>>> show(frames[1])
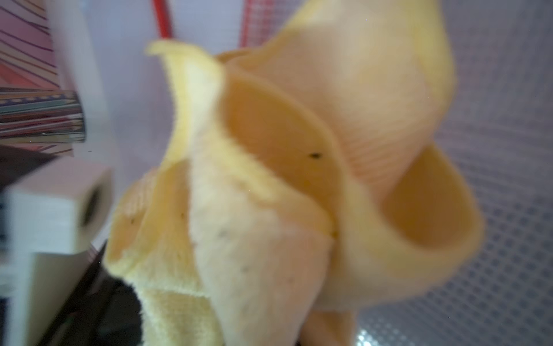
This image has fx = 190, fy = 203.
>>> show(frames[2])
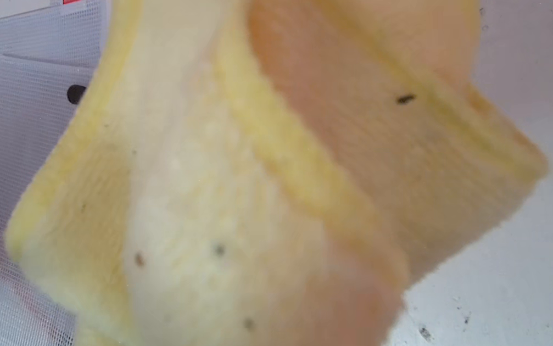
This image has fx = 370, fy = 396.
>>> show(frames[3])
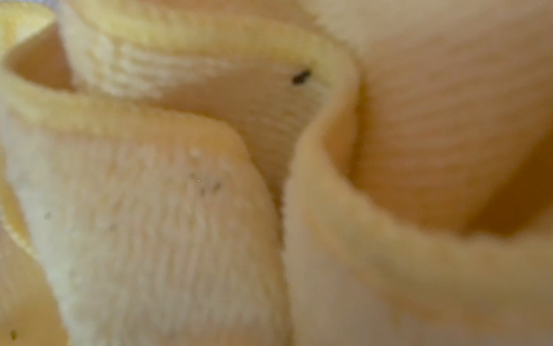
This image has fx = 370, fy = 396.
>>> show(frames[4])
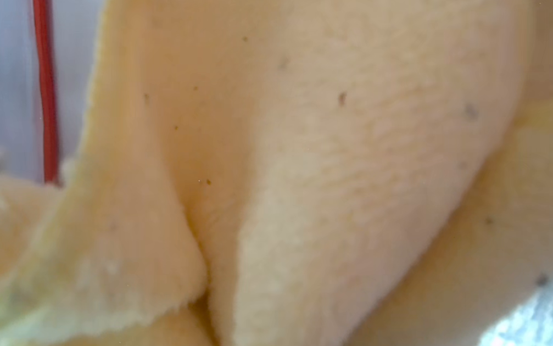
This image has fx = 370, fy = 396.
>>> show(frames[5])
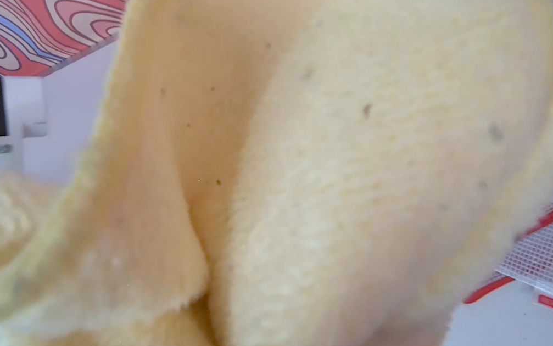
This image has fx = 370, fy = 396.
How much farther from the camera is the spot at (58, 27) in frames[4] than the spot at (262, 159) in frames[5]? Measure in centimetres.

12.3 centimeters

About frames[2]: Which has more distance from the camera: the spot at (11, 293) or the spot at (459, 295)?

the spot at (11, 293)

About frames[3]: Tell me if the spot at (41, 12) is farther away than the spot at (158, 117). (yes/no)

yes

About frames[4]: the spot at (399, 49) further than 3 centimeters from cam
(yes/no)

yes

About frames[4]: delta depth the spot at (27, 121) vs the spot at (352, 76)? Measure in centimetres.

around 15.1 centimeters

